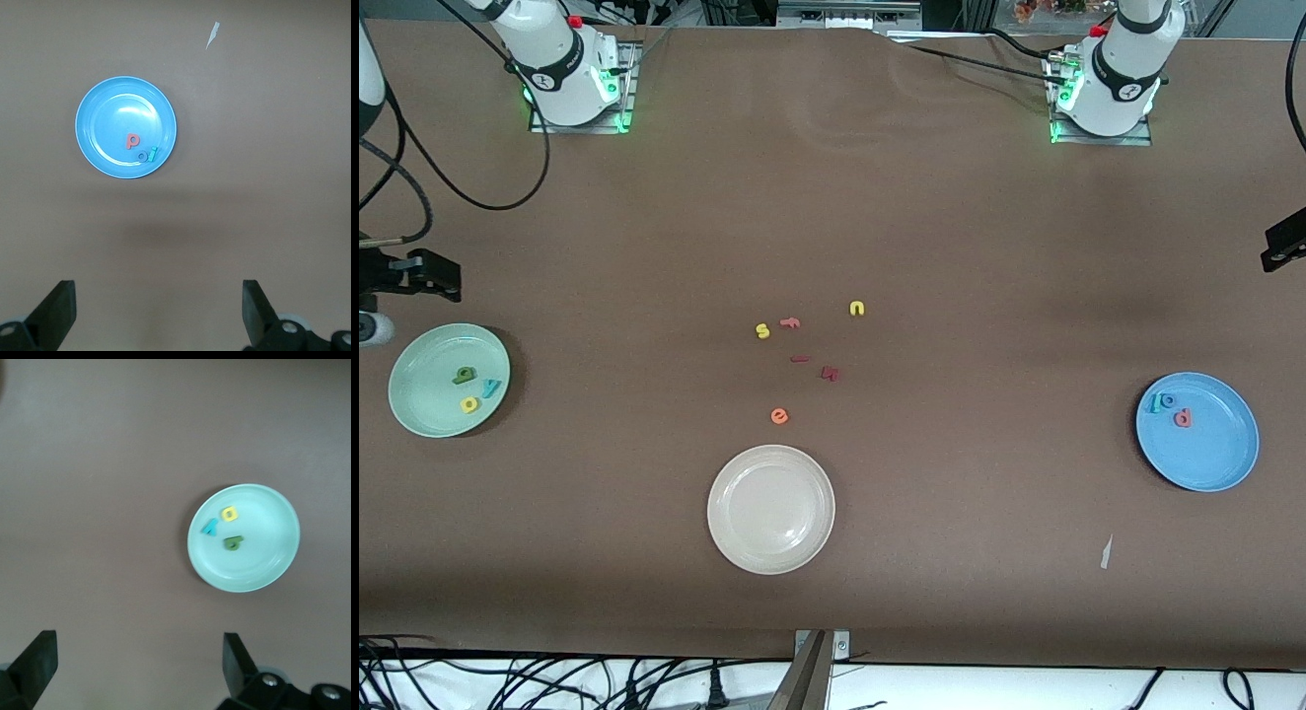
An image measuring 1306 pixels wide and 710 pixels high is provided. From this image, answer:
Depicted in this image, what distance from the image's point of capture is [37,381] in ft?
1.461

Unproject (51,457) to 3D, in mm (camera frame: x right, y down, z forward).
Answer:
(-213, -133, 475)

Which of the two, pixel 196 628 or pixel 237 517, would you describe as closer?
pixel 237 517

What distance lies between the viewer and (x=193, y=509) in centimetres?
51.5

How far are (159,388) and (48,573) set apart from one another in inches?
15.13

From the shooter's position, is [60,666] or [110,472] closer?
[110,472]

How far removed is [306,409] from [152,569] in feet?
1.266

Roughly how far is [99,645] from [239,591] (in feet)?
0.989

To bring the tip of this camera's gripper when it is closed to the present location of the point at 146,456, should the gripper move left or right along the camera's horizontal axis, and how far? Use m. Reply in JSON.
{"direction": "left", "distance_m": 0.031}

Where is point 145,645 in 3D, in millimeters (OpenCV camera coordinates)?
(-62, 228, 576)

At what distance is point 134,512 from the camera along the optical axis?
508 millimetres

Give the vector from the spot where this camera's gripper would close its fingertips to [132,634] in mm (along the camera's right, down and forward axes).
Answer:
(-69, 144, 406)

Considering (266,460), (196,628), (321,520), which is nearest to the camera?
(266,460)

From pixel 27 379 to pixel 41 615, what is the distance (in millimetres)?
424

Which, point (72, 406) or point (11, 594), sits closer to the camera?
point (72, 406)

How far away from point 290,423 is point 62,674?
0.658 m

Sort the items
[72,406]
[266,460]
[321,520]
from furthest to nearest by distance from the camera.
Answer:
1. [321,520]
2. [266,460]
3. [72,406]

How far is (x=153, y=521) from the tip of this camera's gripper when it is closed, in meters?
0.362

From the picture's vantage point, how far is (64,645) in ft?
1.853

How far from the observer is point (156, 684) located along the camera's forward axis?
0.602m

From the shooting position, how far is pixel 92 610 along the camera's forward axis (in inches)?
21.64

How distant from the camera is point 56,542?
51.1 cm

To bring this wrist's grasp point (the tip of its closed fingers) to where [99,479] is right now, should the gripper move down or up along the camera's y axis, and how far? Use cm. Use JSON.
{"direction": "up", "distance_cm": 15.7}

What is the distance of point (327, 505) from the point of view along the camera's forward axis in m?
0.529

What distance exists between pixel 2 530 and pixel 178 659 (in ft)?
1.404

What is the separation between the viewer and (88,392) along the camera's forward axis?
45.5 centimetres

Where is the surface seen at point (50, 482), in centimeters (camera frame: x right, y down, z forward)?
(-21.9, -9.0, 48.5)
